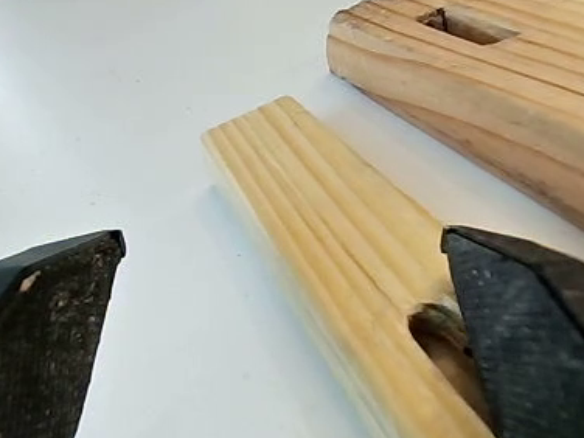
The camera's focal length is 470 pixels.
Q1. Give me the depth of the point at (239, 162). Report lengths in m.
A1. 0.160 metres

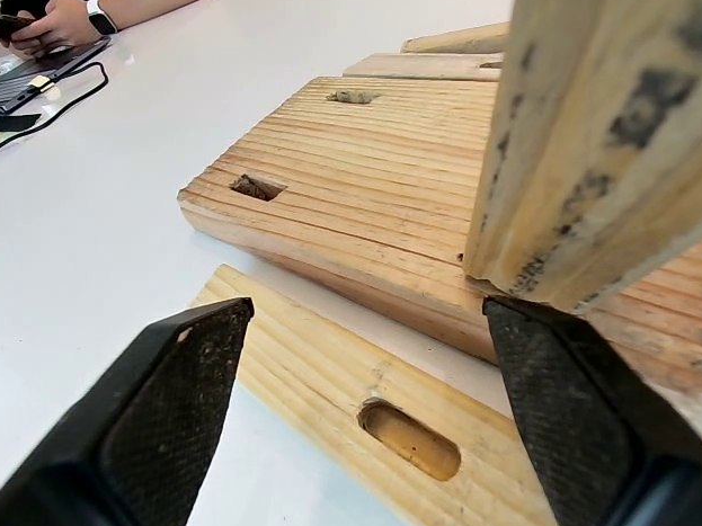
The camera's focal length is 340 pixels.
Q2. Give me the depth of the point at (328, 259). Report lengths in m.
A2. 0.138 metres

